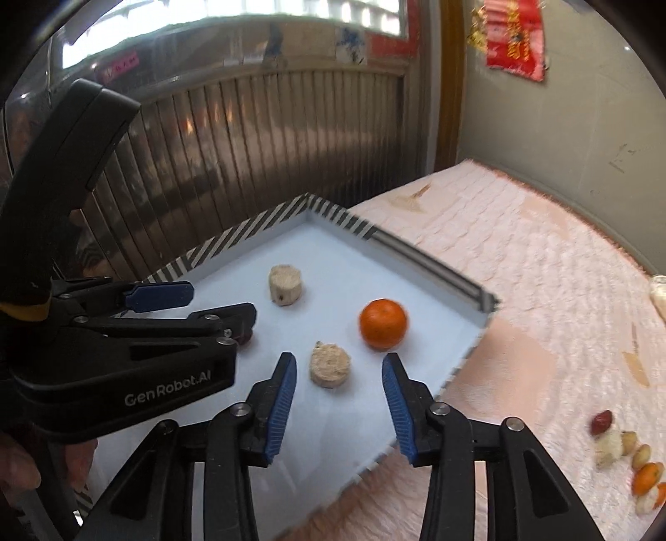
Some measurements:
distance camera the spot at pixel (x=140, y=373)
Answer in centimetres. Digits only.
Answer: 5.3
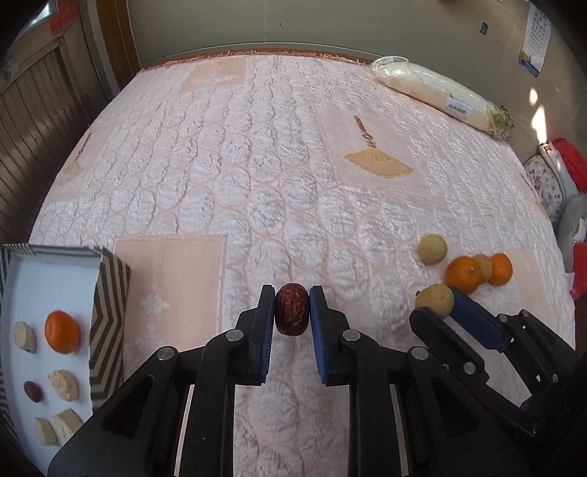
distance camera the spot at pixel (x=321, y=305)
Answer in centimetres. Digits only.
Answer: 10.0
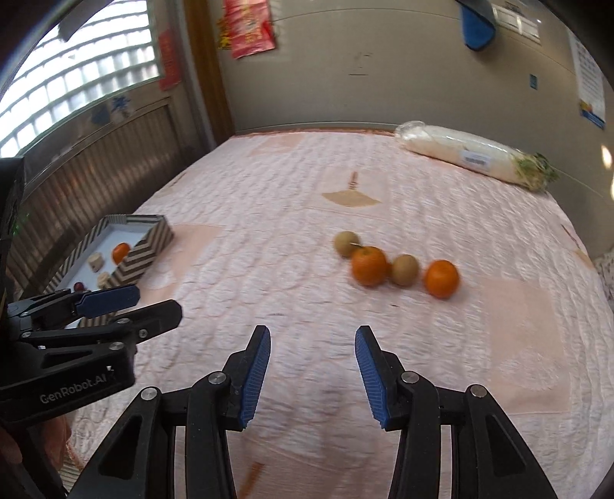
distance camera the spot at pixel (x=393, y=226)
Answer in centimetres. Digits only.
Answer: 24.8
